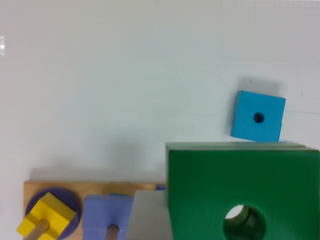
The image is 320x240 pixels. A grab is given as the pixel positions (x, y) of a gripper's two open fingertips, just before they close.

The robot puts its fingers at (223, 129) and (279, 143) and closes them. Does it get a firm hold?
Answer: Yes

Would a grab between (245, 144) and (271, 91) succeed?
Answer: Yes

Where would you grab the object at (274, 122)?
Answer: [[226, 112], [283, 122]]

